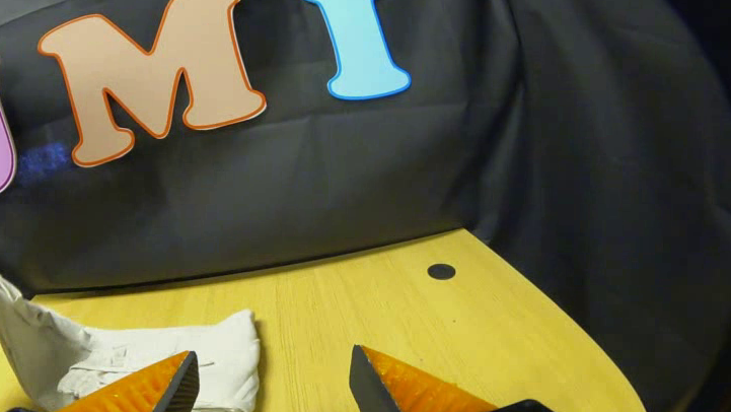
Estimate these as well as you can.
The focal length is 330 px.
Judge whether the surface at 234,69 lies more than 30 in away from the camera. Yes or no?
no
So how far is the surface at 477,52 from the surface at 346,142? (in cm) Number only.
39.0
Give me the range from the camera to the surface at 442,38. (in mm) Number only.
584
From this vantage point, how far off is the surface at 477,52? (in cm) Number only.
61.8
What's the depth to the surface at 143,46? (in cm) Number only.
37.8
